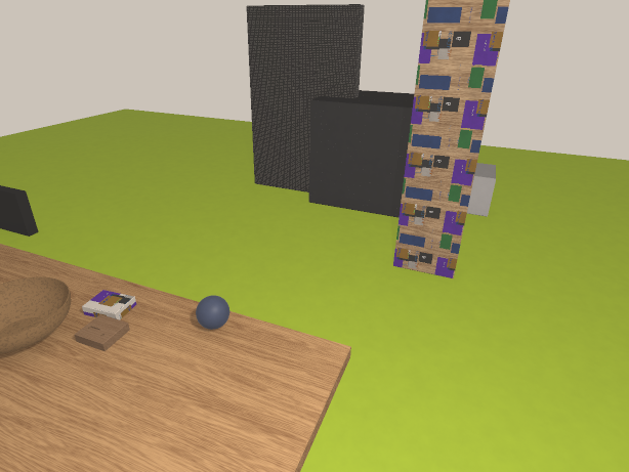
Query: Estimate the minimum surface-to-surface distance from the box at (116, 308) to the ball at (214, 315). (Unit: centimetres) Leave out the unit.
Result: 15
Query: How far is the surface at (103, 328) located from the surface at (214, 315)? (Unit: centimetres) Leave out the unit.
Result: 21
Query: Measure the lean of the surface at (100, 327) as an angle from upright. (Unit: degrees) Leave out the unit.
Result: 88
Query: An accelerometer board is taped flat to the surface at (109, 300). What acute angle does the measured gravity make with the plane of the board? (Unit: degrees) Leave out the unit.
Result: 90
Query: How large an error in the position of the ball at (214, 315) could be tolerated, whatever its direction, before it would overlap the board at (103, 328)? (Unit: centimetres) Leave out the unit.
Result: 13
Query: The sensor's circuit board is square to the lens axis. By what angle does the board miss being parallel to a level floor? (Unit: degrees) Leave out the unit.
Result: 62
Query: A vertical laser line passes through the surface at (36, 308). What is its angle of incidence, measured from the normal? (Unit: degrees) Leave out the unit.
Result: 32
